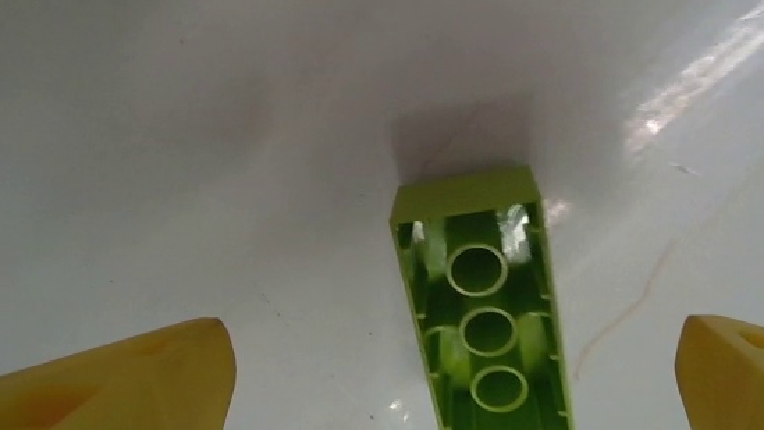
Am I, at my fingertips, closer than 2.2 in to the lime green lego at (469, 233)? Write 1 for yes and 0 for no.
1
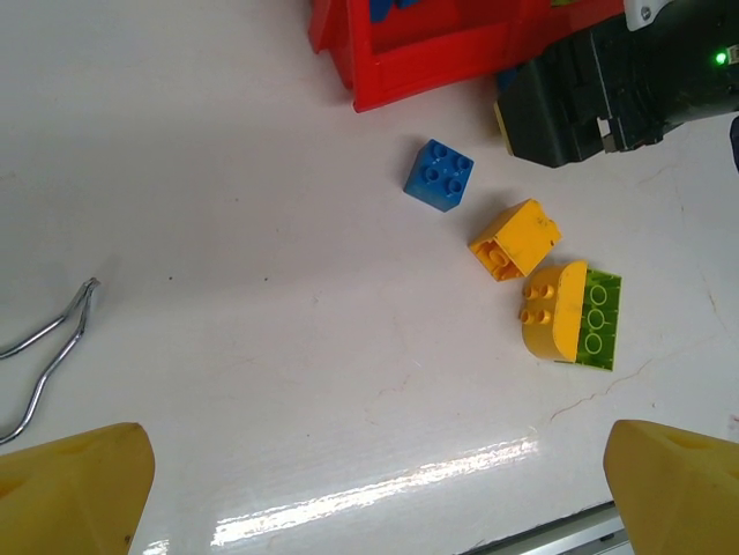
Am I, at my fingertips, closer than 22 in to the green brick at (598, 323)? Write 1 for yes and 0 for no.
1
